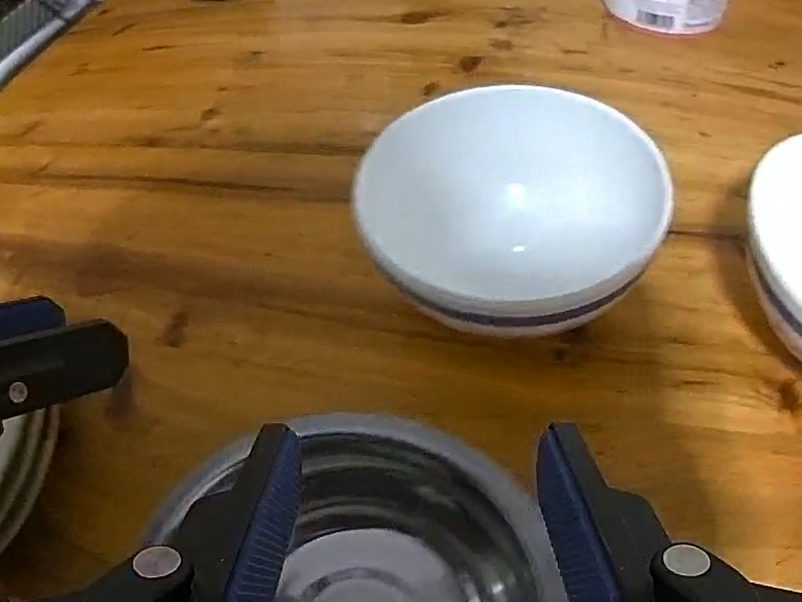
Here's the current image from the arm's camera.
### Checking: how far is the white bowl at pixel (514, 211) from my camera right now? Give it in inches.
I'd estimate 9.8 inches.

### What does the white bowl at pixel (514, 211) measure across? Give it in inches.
4.3 inches or so.

